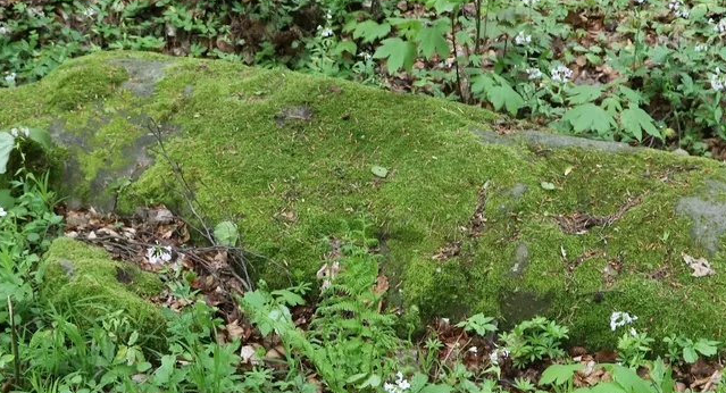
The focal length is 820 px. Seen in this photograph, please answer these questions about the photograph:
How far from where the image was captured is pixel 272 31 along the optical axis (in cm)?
617

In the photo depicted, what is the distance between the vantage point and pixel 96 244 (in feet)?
14.0

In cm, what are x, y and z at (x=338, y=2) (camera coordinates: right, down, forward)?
(-17, -142, 616)

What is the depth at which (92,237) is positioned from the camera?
4.33 metres

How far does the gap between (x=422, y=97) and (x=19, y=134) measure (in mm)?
2096

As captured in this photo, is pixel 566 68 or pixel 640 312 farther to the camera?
pixel 566 68

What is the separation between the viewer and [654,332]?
137 inches

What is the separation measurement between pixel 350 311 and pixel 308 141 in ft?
3.76

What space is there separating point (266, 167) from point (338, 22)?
2068 mm

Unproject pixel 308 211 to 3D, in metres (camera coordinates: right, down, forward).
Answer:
(-0.26, 0.08, 4.18)

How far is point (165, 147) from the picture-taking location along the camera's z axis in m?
4.62

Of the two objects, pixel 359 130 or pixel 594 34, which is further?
pixel 594 34

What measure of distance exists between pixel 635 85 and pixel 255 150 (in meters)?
2.50

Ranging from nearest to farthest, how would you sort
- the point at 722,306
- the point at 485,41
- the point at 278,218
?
the point at 722,306
the point at 278,218
the point at 485,41

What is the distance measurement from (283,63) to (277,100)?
4.64ft

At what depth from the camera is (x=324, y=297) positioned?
149 inches

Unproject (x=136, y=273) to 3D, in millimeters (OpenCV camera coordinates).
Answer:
(-1068, 372, 4044)

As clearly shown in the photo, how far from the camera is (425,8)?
606 cm

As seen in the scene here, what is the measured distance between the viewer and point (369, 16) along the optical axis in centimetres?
598

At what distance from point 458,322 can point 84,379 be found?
1.64 meters

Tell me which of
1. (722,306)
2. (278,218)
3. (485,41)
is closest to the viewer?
(722,306)

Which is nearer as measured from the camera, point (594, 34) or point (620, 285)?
point (620, 285)

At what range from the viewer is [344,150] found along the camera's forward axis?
448cm
